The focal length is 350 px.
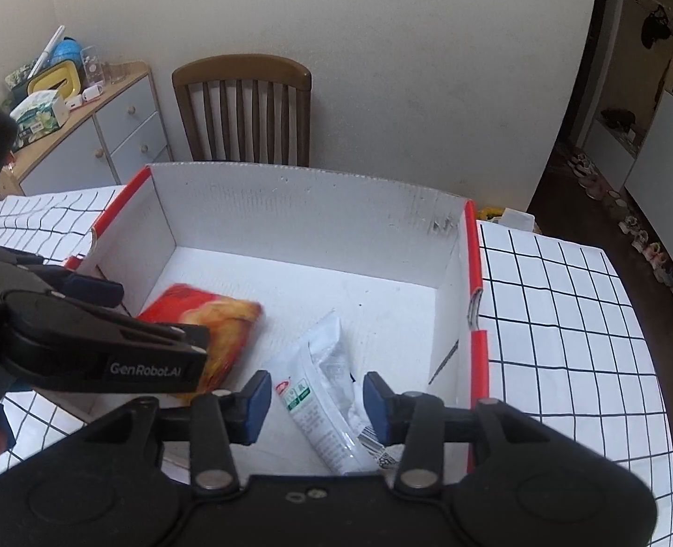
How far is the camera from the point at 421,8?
27.14 inches

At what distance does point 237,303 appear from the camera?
0.832 ft

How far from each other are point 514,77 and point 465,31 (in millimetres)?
199

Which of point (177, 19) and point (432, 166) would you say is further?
point (432, 166)

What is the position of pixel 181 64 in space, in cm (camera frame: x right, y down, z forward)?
(-45.2, -64.2, 83.4)

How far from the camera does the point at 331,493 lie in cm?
5.2

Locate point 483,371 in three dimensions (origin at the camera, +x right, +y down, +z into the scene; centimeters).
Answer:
(7.4, 4.8, 15.8)

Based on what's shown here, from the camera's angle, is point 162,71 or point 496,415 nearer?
point 496,415

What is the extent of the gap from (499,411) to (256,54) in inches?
38.34

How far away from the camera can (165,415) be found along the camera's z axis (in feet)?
0.26

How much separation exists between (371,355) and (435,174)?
0.95m

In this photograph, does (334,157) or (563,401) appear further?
(334,157)

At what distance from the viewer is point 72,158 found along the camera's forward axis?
23.55 inches

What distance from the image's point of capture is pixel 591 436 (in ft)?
0.74

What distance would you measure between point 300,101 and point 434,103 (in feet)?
1.28

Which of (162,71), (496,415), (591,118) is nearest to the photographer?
(496,415)

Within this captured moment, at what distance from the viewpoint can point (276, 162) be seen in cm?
101.9

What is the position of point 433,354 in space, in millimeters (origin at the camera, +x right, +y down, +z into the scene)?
(79, 64, 269)

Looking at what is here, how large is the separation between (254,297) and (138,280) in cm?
11.2

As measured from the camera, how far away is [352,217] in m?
0.28

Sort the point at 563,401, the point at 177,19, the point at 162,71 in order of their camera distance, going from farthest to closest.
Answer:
the point at 162,71 > the point at 177,19 > the point at 563,401

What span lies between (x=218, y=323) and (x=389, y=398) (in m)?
0.17

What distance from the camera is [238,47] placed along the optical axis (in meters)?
0.81
